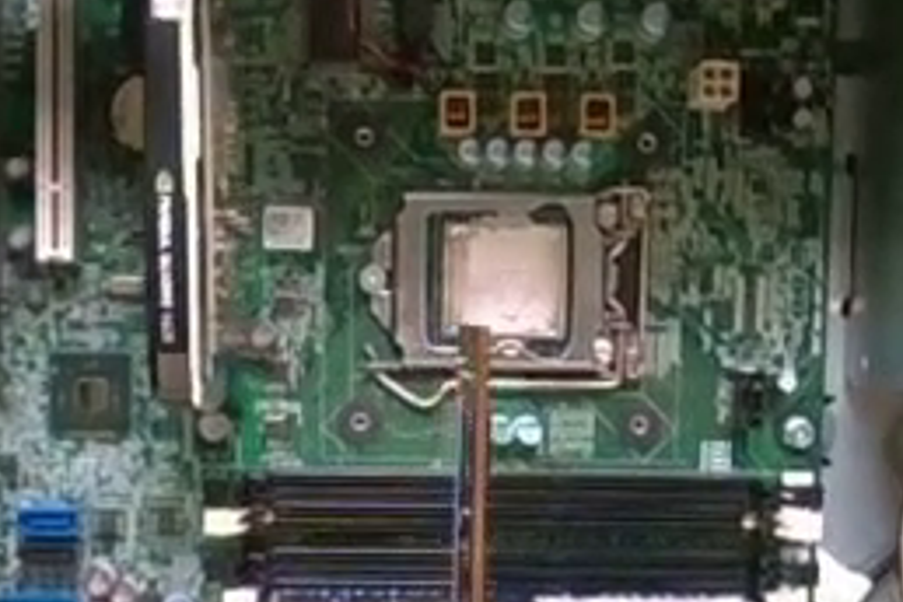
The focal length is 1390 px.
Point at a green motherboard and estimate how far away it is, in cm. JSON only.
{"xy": [523, 96], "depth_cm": 35.8}
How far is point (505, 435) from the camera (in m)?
0.37
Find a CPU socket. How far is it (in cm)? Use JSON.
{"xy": [540, 271], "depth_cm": 36.4}
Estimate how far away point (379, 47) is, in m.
0.36
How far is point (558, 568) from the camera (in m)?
0.37
